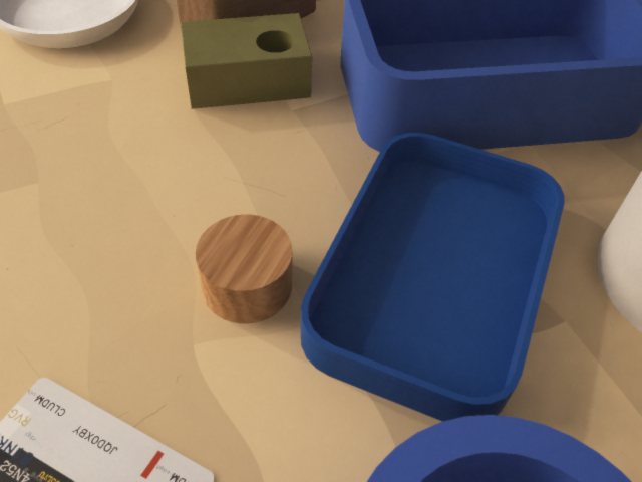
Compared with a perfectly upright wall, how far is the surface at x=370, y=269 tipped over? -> 90 deg
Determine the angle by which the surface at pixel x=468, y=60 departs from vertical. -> 90 deg
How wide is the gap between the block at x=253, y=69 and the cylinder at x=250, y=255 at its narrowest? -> 10.7 cm
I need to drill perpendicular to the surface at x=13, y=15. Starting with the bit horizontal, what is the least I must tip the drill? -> 90 deg
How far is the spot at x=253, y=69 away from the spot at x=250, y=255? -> 13.2 cm
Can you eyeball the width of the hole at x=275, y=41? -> 2.2 cm
